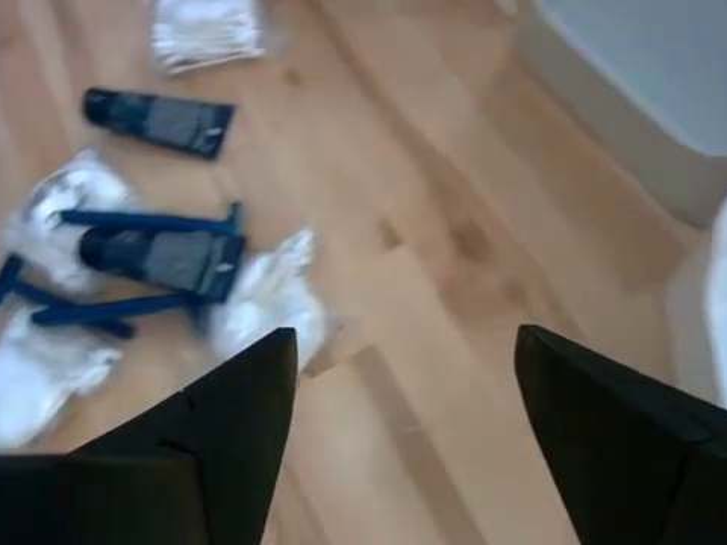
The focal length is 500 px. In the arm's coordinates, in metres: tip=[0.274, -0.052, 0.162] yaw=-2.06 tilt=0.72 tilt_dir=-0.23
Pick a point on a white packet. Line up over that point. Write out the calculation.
White packet: pixel (44, 364)
Where the gripper would land: (459, 405)
Offset right in the picture ≈ -0.245 m
Offset up in the picture ≈ 0.026 m
Picture right, in the arm's axes = (cos(yaw), sin(yaw)) = (cos(-2.06), sin(-2.06)) = (-0.470, -0.883)
Picture up, in the arm's axes = (-sin(yaw), cos(yaw)) = (0.883, -0.470)
Move = offset right · picture right + offset up · picture up = -0.245 · (-0.470, -0.883) + 0.026 · (0.883, -0.470) = (0.138, 0.204) m
Target = tip + move = (0.274, -0.052) + (0.138, 0.204) = (0.412, 0.152) m
Distance to move = √(0.138² + 0.204²) = 0.246 m
Lined up already (within 0.02 m)? 0.246 ≥ 0.02, so no
